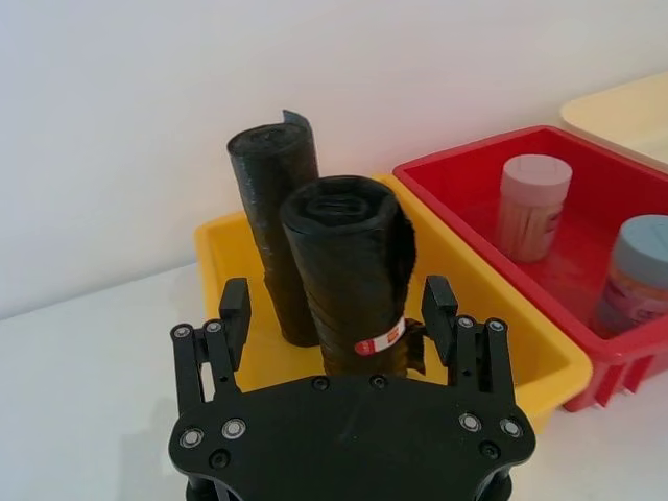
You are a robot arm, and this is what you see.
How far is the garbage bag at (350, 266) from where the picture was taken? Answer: Looks like 6.2 in.
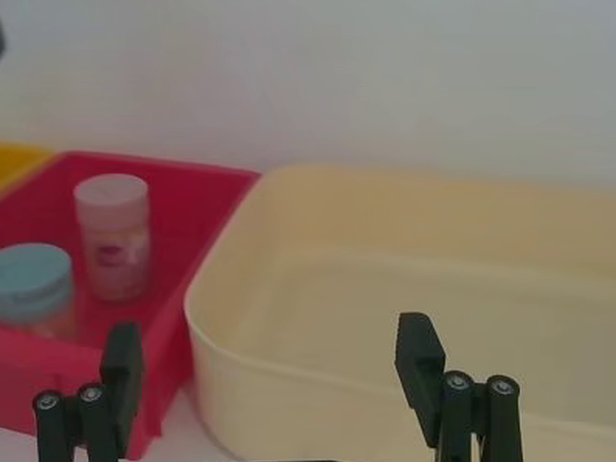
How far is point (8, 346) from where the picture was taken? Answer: Looks like 10.8 in.
